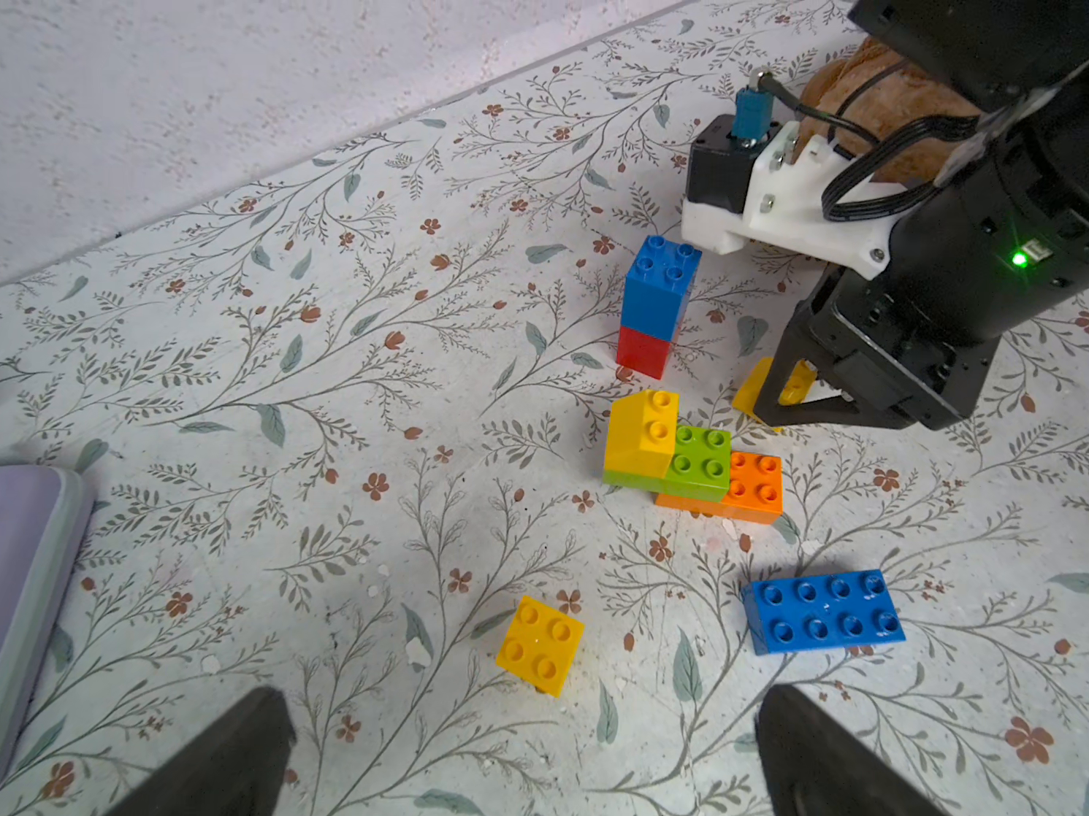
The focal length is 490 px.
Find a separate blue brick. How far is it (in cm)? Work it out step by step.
Location: (815, 612)
Edge pixels: (748, 620), (893, 605)
Apparent span = √((893 - 748)² + (620 - 605)²) = 146 px
Actual span ≈ 6.6 cm
Distance = focal length · actual span / apparent span = 490 · 6.6 / 146 = 22.2 cm
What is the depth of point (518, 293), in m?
0.359
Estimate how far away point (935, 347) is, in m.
0.201
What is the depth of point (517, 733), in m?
0.241
